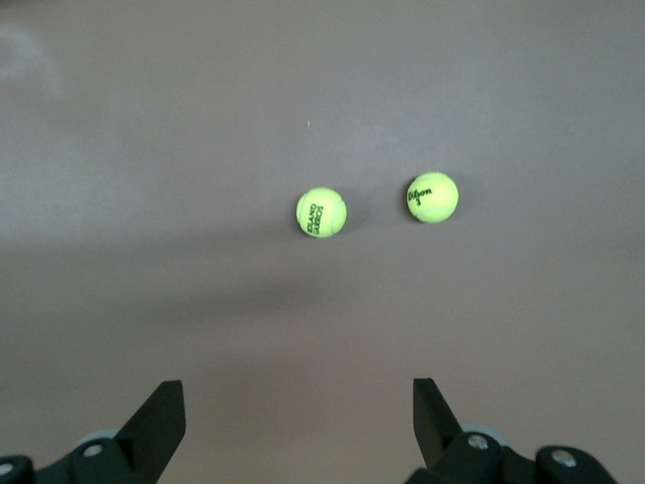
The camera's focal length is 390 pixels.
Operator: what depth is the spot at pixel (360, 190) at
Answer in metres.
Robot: 0.563 m
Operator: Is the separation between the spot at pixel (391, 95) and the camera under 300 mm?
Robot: no
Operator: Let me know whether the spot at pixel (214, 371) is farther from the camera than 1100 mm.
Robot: no
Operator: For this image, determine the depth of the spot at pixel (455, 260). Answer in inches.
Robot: 22.6 in
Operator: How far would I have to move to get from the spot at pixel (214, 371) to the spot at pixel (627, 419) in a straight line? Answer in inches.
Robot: 25.5 in
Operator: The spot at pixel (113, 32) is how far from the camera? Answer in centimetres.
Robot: 54.0 cm
